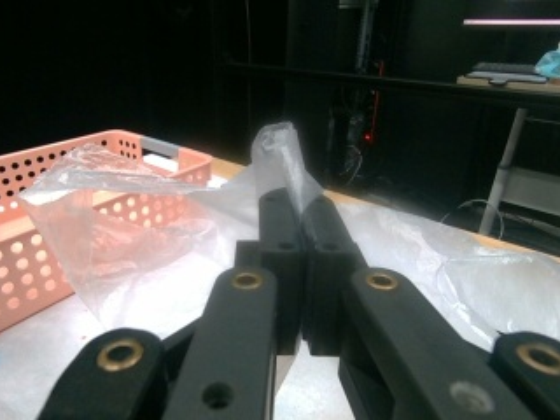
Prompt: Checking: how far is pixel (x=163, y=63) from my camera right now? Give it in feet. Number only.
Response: 4.6

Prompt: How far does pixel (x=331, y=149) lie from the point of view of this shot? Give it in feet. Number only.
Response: 6.8

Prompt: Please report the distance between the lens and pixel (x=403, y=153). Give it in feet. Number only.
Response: 6.3

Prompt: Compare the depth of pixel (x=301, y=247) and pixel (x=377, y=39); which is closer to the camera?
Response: pixel (x=301, y=247)

